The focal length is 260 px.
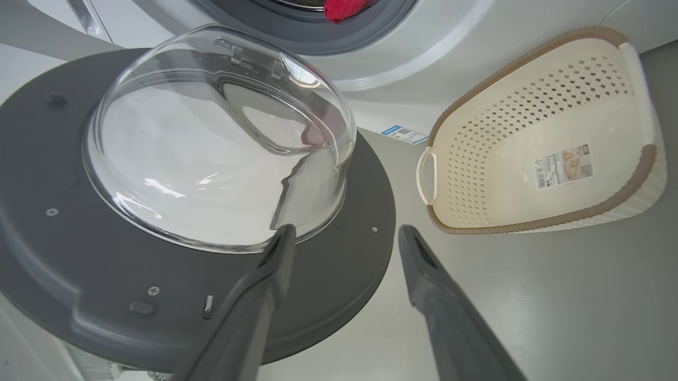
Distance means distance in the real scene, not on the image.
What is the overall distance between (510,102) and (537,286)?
0.290 metres

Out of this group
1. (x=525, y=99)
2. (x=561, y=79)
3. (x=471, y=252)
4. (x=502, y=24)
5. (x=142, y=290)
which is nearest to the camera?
(x=142, y=290)

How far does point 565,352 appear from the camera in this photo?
1.118ft

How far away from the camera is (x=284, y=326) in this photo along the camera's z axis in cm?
21.8

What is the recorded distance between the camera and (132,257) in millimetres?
200

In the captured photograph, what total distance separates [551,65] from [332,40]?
1.024 ft

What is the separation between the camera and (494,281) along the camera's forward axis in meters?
0.458

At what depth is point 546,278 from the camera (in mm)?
385

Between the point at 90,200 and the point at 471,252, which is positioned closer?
the point at 90,200

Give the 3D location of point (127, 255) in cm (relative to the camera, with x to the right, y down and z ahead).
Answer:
(-16.4, 5.0, 20.0)

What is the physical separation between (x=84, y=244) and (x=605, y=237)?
56.5cm

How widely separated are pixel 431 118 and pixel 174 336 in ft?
1.830

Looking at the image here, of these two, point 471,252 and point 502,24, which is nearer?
point 502,24

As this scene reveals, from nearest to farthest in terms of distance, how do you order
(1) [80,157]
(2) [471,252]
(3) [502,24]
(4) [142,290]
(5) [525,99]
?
1. (4) [142,290]
2. (1) [80,157]
3. (3) [502,24]
4. (5) [525,99]
5. (2) [471,252]

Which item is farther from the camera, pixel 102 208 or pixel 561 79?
pixel 561 79

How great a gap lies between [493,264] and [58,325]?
1.841 feet

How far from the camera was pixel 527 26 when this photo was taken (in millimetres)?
298

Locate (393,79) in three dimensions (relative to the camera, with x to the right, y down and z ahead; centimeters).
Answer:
(9.8, -19.6, 44.9)

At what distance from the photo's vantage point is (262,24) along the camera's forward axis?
1.331 ft

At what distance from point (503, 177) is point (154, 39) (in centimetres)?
66.7

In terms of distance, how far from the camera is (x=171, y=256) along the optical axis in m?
0.211

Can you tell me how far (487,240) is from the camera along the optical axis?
486 mm

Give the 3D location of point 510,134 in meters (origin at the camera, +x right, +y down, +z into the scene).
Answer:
(0.315, -0.105, 0.465)
